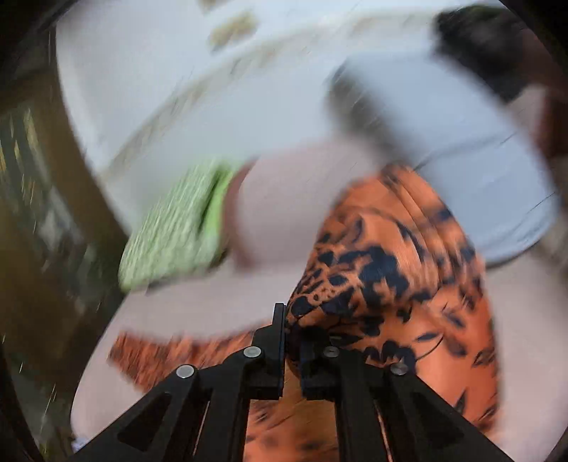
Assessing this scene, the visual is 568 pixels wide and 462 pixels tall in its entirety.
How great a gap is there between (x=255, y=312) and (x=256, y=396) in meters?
0.31

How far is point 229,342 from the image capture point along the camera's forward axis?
1.090 feet

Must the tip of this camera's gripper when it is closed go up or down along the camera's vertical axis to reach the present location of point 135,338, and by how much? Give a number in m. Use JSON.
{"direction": "down", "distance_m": 0.196}

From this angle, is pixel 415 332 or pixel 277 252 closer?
pixel 415 332

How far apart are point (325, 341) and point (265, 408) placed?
0.20m

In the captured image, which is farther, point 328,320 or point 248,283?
point 248,283

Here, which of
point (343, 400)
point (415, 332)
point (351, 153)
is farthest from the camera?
point (351, 153)

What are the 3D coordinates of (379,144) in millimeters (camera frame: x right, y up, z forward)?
(166, 180, 328)

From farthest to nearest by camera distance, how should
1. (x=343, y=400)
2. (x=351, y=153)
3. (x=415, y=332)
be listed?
(x=351, y=153) > (x=415, y=332) > (x=343, y=400)

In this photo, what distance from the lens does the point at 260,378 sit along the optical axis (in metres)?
0.07

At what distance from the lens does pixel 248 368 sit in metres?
0.07

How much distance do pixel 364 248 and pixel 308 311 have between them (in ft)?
0.13

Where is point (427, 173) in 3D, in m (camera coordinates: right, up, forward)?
(0.199, 0.102, 0.246)

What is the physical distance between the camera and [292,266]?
0.44 metres

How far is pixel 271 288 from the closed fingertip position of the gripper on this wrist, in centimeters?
28.4

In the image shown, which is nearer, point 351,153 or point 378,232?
point 378,232

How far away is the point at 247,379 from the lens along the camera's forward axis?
0.07m

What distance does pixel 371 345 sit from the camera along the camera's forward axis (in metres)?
0.09

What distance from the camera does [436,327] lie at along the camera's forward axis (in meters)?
0.09

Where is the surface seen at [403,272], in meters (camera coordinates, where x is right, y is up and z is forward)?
(0.056, -0.012, 0.093)

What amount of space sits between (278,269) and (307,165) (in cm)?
21.3

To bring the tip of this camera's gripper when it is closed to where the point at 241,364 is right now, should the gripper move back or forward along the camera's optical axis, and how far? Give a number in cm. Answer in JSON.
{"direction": "back", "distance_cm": 5.8}

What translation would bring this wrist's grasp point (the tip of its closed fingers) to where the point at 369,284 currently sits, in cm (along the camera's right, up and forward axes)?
(3.6, 2.0, -3.9)

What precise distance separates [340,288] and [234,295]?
36.9 cm

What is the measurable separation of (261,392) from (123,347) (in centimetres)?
58.3

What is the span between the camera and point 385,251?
98 mm

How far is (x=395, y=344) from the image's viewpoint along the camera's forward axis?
9.1 cm
